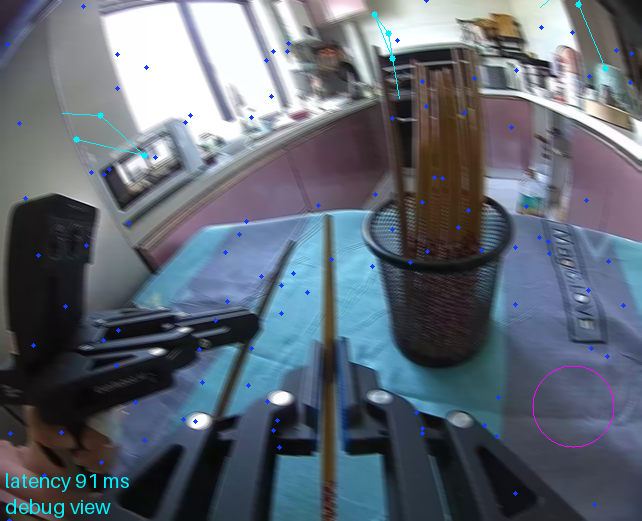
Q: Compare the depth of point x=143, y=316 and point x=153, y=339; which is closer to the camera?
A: That's point x=153, y=339.
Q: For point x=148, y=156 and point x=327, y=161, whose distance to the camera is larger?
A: Point x=327, y=161, it's more distant.
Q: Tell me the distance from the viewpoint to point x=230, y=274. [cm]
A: I'd say 35.0 cm.
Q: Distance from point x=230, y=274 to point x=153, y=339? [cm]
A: Around 24.7 cm.
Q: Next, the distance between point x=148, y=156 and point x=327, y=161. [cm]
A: Close to 92.3 cm.
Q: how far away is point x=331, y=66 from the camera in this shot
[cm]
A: Somewhere near 209.3 cm.
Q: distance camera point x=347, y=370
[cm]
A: Maybe 8.9 cm.
